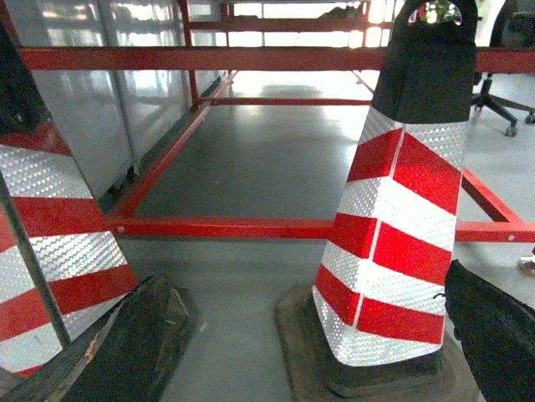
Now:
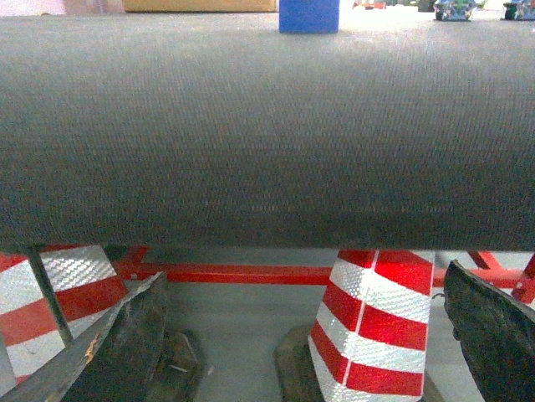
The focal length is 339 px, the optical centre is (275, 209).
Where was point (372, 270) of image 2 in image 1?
[390, 177]
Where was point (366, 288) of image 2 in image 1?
[383, 202]
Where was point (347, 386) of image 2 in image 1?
[358, 328]
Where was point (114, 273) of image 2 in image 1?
[91, 195]
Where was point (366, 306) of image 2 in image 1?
[382, 225]
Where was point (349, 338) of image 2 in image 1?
[360, 268]
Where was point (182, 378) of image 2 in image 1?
[171, 331]
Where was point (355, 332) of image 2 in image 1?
[369, 259]
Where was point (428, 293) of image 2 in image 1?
[454, 212]
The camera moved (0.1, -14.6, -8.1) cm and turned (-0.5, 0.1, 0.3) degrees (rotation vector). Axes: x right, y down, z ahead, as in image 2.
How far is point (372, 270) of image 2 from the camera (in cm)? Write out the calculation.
Match in image 1: (390, 177)
Lens distortion: small
With the camera's turn undone = (390, 177) rotated by (0.5, -0.1, -0.3) degrees = (389, 173)
Disparity in y = 173 − 270 = -97 px
Pixels from centre = 173 − 209 = -36 px
Depth = (focal length × move down − pixels from centre × move ahead) / disparity = (339 × (-14.6) − (-36) × (-8.1)) / (-97) = (-4949.4 − 291.6) / (-97) = -5241 / (-97) = 54.0 cm
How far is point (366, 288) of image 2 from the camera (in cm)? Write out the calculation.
Match in image 1: (383, 202)
Lens distortion: small
With the camera's turn undone = (383, 202) rotated by (0.5, -0.1, -0.3) degrees = (382, 198)
Disparity in y = 198 − 288 = -90 px
Pixels from centre = 198 − 209 = -11 px
Depth = (focal length × move down − pixels from centre × move ahead) / disparity = (339 × (-14.6) − (-11) × (-8.1)) / (-90) = (-4949.4 − 89.1) / (-90) = -5038.5 / (-90) = 56.0 cm
